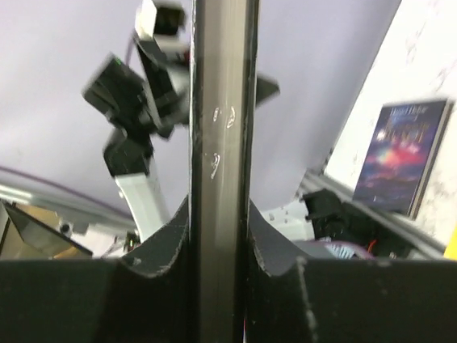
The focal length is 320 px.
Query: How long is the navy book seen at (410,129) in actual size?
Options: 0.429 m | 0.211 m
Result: 0.211 m
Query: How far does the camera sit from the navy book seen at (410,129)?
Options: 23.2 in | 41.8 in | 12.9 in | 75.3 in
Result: 23.2 in
